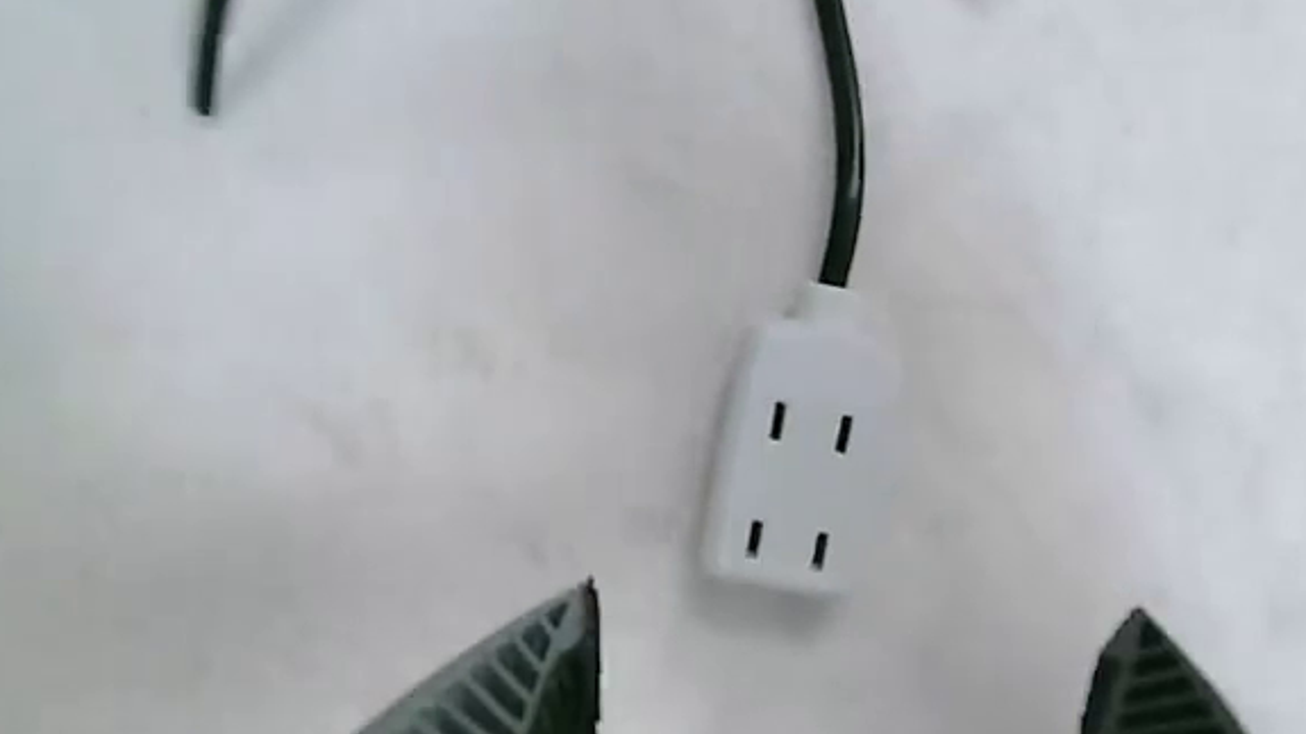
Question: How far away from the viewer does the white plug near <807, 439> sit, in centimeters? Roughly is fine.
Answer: 19 cm

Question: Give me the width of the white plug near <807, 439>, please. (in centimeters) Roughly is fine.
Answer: 3 cm

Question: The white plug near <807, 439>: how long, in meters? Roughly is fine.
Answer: 0.06 m

